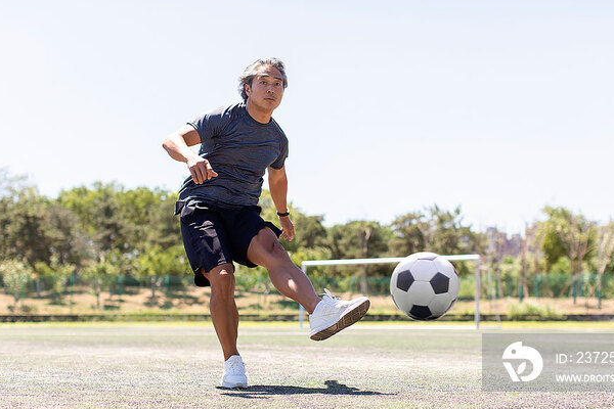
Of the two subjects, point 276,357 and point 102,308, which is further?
point 102,308

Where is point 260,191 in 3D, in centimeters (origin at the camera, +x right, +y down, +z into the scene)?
(-33, -9, 506)

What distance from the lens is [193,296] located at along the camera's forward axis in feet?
110

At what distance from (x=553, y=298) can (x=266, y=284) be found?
43.4ft

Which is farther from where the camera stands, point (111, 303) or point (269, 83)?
point (111, 303)

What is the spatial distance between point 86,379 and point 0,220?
45.5m

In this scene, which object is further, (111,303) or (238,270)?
(238,270)

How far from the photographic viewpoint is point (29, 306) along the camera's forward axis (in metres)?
33.2

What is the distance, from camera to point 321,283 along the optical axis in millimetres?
32423

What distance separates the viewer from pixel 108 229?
61.2m

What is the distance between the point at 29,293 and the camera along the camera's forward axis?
109 ft

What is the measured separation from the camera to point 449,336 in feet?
47.7

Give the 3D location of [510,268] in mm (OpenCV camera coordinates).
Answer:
(14025, 4416, 49200)

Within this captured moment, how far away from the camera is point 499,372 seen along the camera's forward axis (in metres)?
5.76

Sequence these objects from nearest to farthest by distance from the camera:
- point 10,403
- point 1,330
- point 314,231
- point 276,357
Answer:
point 10,403 → point 276,357 → point 1,330 → point 314,231

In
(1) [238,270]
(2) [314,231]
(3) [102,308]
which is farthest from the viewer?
(2) [314,231]

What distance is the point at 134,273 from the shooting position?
52.1m

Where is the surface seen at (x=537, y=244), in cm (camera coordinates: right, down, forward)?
(1550, 271, 4785)

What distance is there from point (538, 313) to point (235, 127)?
1044 inches

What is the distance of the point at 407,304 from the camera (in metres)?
4.89

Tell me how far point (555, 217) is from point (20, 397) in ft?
157

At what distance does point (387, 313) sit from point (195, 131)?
24657 mm

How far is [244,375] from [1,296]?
31.6 metres
